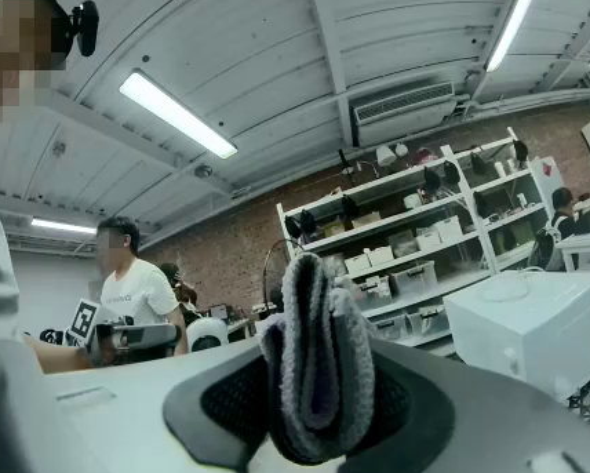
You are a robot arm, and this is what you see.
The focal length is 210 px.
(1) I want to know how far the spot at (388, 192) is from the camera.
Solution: 231.5 centimetres
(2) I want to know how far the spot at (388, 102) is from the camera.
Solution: 185.2 centimetres
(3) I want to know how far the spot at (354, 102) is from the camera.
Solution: 202.8 centimetres
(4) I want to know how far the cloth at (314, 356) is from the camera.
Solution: 7.4 centimetres
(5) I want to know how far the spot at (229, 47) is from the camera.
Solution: 120.3 centimetres
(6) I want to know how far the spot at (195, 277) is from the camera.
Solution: 337.4 centimetres
